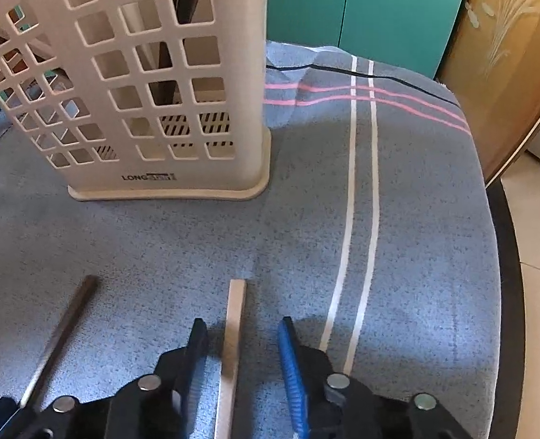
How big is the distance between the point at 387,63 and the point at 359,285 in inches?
47.95

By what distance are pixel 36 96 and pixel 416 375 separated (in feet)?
1.146

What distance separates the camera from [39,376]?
0.096 m

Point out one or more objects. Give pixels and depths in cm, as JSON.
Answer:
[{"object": "blue-grey cloth", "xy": [416, 230], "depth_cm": 14.9}, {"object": "pale wooden chopstick", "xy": [228, 382], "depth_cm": 10.6}]

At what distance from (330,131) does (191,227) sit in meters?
0.110

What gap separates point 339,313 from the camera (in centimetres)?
12.5

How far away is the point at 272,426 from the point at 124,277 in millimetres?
97

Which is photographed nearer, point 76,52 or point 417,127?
point 76,52

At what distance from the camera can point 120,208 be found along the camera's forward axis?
0.149m

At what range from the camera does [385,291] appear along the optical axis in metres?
0.131

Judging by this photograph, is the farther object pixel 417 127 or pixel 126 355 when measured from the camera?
pixel 417 127

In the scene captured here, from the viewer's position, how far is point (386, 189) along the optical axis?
0.534 feet

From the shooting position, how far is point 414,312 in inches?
4.97

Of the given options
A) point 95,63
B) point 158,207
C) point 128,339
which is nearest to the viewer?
point 95,63

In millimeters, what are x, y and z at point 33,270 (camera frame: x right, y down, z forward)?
(-135, 25, 125)

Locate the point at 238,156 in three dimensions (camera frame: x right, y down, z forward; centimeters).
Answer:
(-1.5, -3.0, 13.8)

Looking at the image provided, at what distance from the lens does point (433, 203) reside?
15.8 centimetres

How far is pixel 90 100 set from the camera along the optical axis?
0.104m
